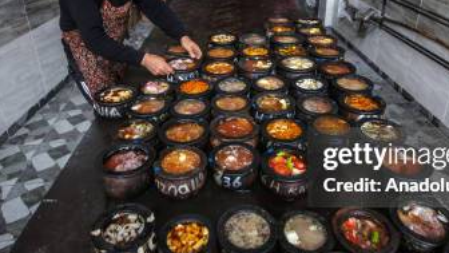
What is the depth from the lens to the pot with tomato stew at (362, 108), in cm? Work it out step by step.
Edge pixels: (339, 108), (385, 108)
True span across the view ≈ 27.2 cm
Apparent span = 385 − 339 = 46 px
Focal length ≈ 360 px
Depth = focal length × true span ÷ apparent span = 360 × 27.2 ÷ 46 = 212.9 cm
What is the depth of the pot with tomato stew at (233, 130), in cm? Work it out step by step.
Edge pixels: (209, 131), (258, 131)
True span across the view ≈ 25.5 cm
Apparent span = 258 − 209 = 49 px
Depth = focal length × true span ÷ apparent span = 360 × 25.5 ÷ 49 = 187.3 cm
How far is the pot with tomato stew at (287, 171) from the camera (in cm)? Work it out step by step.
Edge pixels: (286, 148), (286, 199)
True span across the view ≈ 22.6 cm
Apparent span = 199 − 148 = 51 px
Depth = focal length × true span ÷ apparent span = 360 × 22.6 ÷ 51 = 159.5 cm
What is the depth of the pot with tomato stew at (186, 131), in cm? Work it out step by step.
Edge pixels: (159, 132), (208, 134)
True span across the view ≈ 25.2 cm
Apparent span = √((208 − 159)² + (134 − 132)²) = 49 px
Depth = focal length × true span ÷ apparent span = 360 × 25.2 ÷ 49 = 185.1 cm
